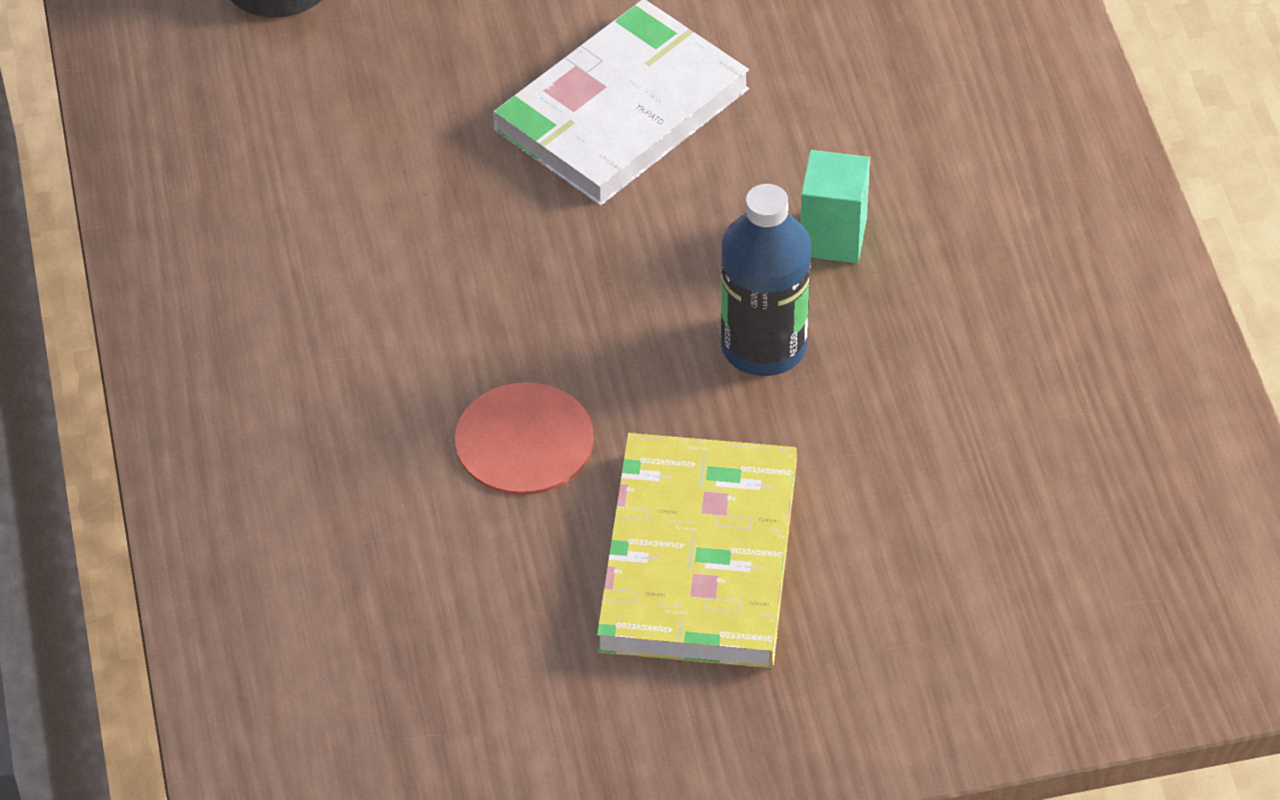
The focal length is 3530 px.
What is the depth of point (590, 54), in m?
2.83
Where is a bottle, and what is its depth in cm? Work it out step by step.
Position in the image: (765, 286)
Edges: (721, 279), (809, 279)
Apparent size = 809 - 721 = 88 px
True size ≈ 6.4 cm
Distance from the camera = focal length * true size / apparent size = 3530 * 6.4 / 88 = 256.7 cm
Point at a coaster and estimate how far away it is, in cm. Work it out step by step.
Position in the image: (524, 438)
Edges: (455, 438), (592, 438)
Apparent size = 592 - 455 = 137 px
True size ≈ 10.1 cm
Distance from the camera = focal length * true size / apparent size = 3530 * 10.1 / 137 = 260.2 cm
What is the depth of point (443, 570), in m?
2.54
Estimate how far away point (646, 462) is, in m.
2.57
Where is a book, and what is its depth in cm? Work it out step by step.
Position in the image: (698, 551)
Edges: (612, 540), (784, 560)
Apparent size = sqrt((784 - 612)^2 + (560 - 540)^2) = 173 px
True size ≈ 12.4 cm
Distance from the camera = focal length * true size / apparent size = 3530 * 12.4 / 173 = 253.0 cm
